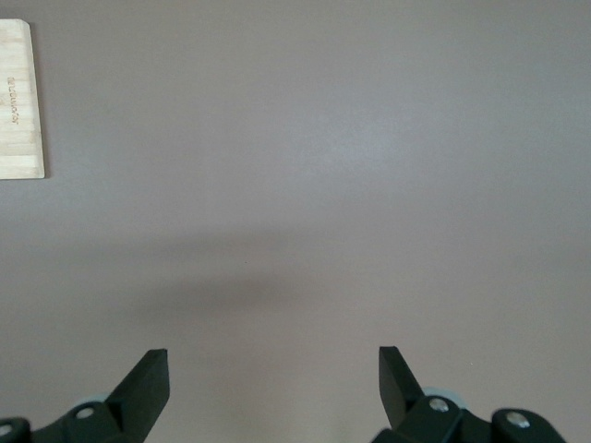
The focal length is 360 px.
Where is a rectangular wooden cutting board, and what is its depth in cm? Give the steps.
Position in the image: (19, 101)
Edges: (22, 20), (22, 178)
Apparent size = 178 - 20 = 158 px
Real size ≈ 23.9 cm
Depth = focal length × real size / apparent size = 360 × 23.9 / 158 = 54.5 cm
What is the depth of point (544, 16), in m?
0.546
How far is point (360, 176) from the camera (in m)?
0.574
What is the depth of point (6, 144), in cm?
55.5
